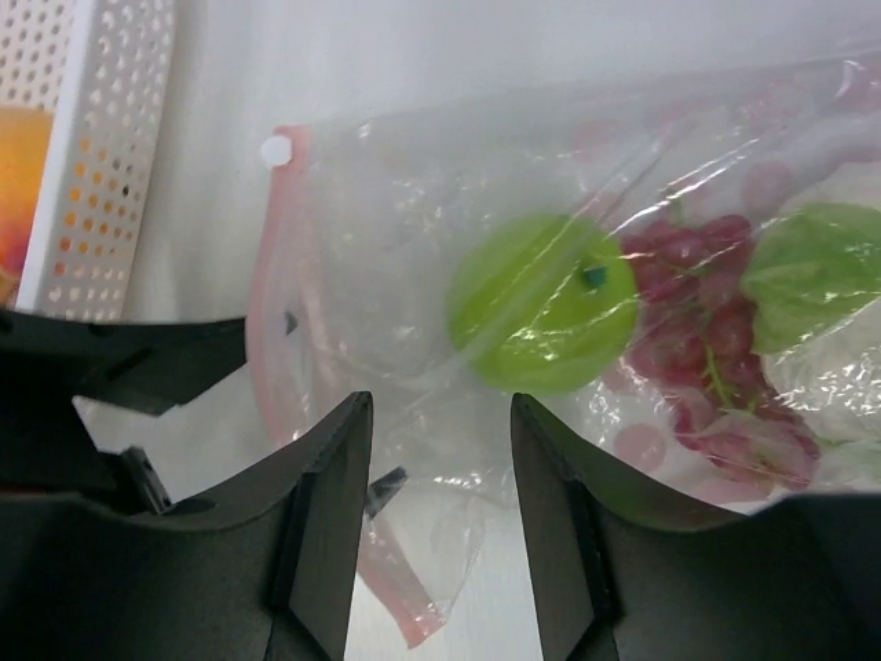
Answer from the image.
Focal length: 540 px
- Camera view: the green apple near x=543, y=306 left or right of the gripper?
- I'd say right.
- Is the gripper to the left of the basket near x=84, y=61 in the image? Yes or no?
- No
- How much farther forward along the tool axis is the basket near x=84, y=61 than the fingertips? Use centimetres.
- Close to 15 centimetres.
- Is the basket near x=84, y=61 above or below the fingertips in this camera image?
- The basket near x=84, y=61 appears above the fingertips in the camera image.
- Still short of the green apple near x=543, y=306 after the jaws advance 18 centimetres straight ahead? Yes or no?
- No
